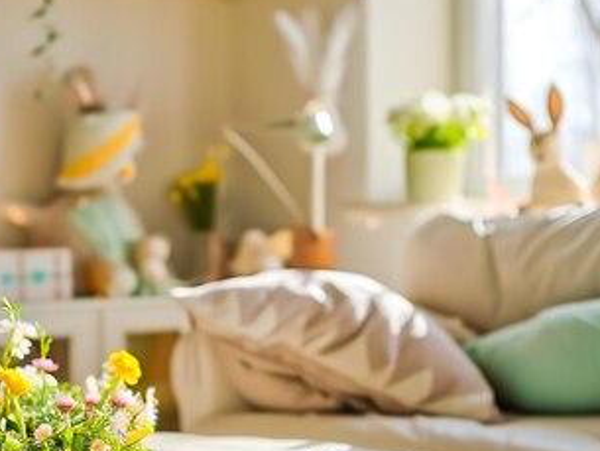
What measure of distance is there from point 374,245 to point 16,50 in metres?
1.04

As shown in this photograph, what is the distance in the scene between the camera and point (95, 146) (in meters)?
3.54

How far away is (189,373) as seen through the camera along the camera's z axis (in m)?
2.75

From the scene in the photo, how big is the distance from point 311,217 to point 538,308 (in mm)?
792

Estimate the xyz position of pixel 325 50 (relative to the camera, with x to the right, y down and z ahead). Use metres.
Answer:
(0.06, -0.45, 3.67)

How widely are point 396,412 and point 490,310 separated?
1.47ft

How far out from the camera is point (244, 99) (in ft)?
13.4

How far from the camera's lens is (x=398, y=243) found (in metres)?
3.69

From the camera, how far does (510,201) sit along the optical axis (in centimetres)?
346

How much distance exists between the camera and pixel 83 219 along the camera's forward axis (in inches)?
139

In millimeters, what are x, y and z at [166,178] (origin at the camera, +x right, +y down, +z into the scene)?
(-370, -131, 3961)

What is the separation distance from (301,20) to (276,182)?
44cm

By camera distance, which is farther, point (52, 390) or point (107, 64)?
point (107, 64)

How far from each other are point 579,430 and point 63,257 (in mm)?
1367

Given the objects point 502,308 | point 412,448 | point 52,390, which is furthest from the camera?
point 502,308

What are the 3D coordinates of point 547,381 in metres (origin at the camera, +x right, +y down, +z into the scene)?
(0.45, 0.28, 2.67)

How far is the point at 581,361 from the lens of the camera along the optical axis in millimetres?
2639

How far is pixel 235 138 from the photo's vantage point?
3.79 metres

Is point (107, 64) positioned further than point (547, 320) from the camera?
Yes

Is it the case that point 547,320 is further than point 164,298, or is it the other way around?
point 164,298

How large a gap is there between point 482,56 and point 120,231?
42.9 inches

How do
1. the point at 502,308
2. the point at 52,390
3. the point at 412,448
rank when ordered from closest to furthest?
the point at 52,390, the point at 412,448, the point at 502,308

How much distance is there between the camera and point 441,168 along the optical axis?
354cm
